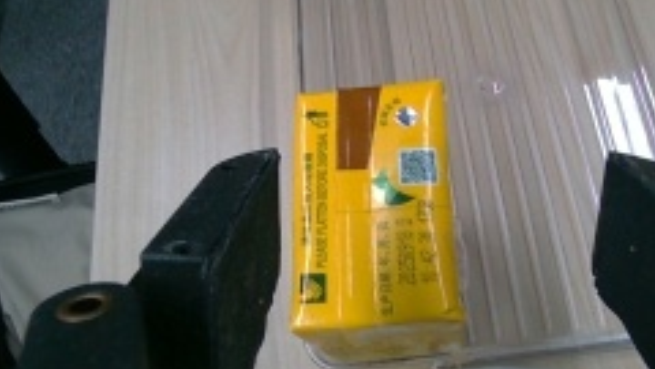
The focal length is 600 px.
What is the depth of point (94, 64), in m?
1.119
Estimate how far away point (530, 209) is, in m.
0.260
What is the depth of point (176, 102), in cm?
30.0
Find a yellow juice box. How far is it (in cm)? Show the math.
Pixel: (375, 312)
Edges: (295, 230), (450, 216)
Span in the image = √((450 - 295)² + (230 - 216)²) = 156 px
Real span ≈ 3.7 cm
Depth = focal length × real span / span in the image = 600 × 3.7 / 156 = 14.2 cm
